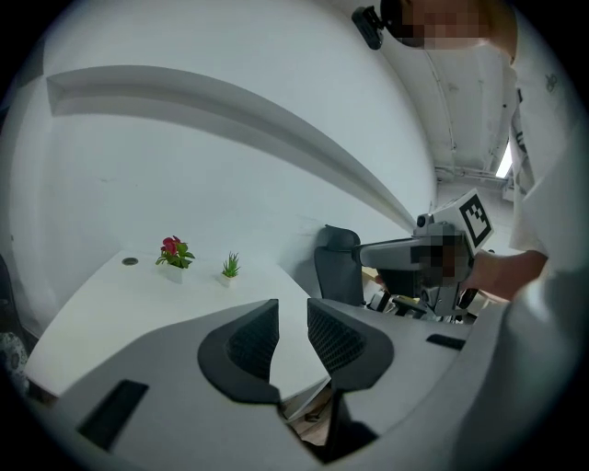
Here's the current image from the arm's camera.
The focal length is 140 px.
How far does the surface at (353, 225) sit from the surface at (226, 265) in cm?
98.4
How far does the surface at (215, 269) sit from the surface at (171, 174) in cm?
43.2
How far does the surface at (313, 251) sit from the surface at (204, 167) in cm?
76.9
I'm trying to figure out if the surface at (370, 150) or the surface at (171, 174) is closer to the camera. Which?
surface at (171, 174)
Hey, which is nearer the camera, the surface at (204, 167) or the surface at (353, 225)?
surface at (204, 167)
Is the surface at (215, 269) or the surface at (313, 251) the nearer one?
surface at (215, 269)
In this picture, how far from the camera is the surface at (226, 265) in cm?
45.5
